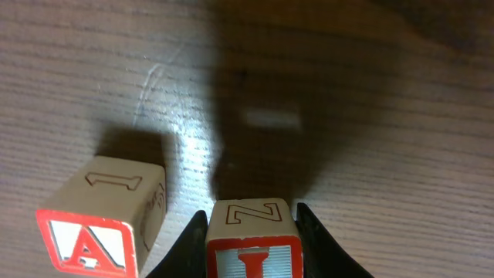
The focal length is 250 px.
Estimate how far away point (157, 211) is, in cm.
9.5
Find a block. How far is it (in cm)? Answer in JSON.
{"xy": [252, 238], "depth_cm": 8.0}
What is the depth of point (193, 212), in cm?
10.8
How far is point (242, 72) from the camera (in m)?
0.08
